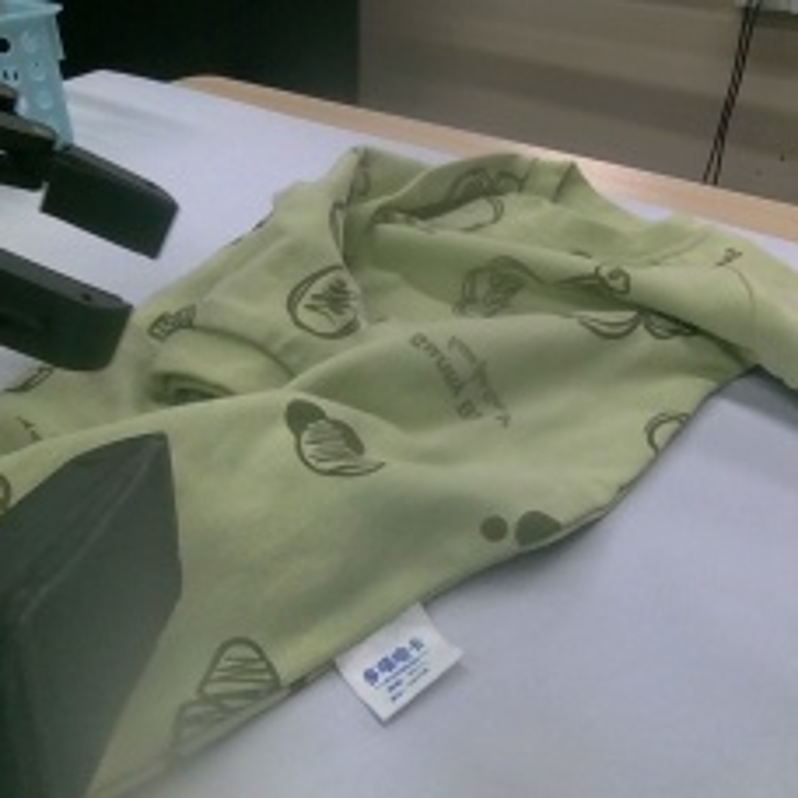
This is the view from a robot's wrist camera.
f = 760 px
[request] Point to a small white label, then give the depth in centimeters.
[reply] 400,663, 18.3 centimeters
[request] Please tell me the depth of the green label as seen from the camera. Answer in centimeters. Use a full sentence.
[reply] I don't see any green label in this image.
